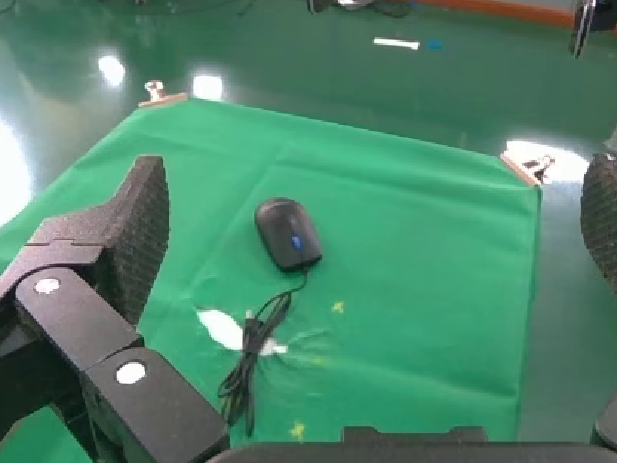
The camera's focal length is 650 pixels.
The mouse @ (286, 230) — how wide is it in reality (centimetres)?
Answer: around 6.2 centimeters
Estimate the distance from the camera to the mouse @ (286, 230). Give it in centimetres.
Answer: around 75.0 centimeters
